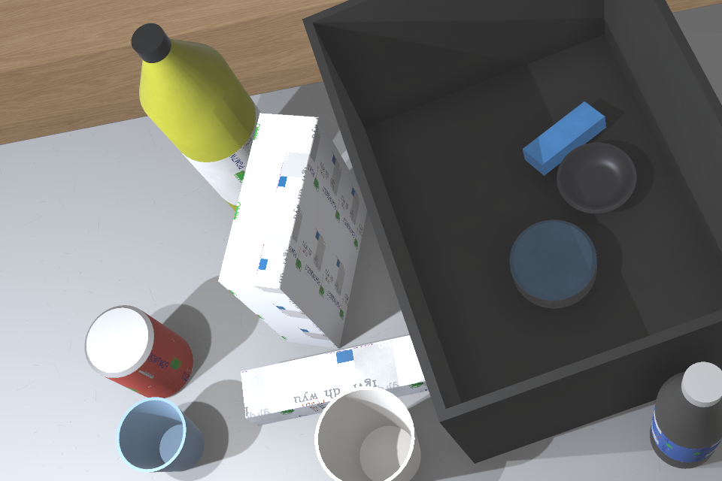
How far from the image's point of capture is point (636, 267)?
39.10 inches

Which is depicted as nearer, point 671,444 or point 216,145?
point 671,444

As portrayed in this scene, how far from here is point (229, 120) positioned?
36.53 inches

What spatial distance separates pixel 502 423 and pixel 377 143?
0.392m

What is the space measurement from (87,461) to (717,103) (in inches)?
28.40

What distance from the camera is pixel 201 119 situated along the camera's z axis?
2.947 ft

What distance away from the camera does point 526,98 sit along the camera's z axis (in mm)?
1087

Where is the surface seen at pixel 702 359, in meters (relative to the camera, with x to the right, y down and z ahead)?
(0.292, 0.102, 0.847)

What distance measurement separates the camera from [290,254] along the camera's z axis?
0.867 meters

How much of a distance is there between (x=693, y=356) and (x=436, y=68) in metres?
0.411

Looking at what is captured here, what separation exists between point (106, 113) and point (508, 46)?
1.483m

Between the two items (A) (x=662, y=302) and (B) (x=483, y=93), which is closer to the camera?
(A) (x=662, y=302)

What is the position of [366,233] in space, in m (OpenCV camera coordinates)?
(0.006, -0.008, 1.077)

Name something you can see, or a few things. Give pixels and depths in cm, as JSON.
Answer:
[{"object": "bowl", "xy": [596, 177], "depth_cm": 103.2}, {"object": "block", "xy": [564, 137], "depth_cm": 102.8}]

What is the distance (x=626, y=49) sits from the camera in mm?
1017

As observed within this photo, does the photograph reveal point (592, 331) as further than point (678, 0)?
No

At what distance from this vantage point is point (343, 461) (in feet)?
3.080

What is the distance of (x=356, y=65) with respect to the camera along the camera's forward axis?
100.5cm
